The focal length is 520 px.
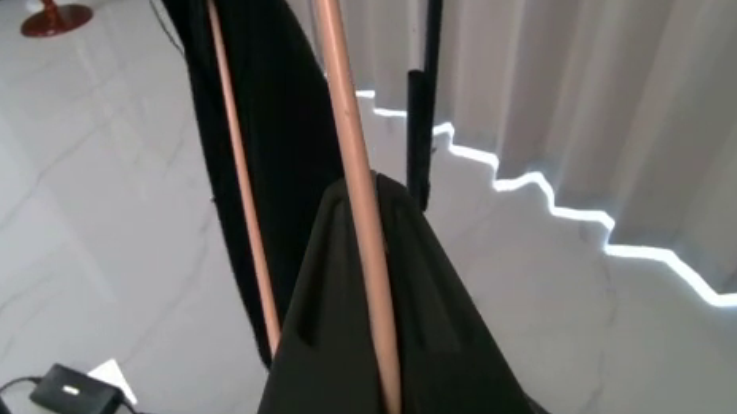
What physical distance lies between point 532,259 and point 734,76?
1.982 ft

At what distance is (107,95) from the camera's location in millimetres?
1978

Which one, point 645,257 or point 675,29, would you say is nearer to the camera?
point 675,29

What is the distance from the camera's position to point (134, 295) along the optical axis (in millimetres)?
1317

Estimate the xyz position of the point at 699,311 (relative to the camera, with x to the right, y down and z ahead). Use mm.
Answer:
(774, 246, 1266)

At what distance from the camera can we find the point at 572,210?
1488 mm

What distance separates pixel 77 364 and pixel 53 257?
1.290 ft

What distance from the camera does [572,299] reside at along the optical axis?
1.32 m

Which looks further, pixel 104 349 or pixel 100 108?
pixel 100 108

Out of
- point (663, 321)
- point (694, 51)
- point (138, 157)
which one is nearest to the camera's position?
point (694, 51)

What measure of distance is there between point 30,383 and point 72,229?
20.23 inches

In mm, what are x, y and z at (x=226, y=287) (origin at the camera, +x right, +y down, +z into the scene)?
(-385, 218, 1357)

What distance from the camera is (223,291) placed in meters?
1.35

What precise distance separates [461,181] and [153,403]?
1055mm

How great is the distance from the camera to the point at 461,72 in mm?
1562

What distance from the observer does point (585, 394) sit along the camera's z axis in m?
1.17

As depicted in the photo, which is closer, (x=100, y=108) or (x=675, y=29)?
(x=675, y=29)

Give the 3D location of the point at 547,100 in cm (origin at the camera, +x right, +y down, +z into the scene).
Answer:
(46.5, -28.0, 138.3)

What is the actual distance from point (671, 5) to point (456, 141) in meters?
0.74

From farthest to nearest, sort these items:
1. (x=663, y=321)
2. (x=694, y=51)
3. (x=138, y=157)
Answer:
(x=138, y=157)
(x=663, y=321)
(x=694, y=51)

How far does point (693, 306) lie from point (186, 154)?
59.91 inches

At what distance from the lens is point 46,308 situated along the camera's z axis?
1.27 meters

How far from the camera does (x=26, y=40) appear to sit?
233.6 cm
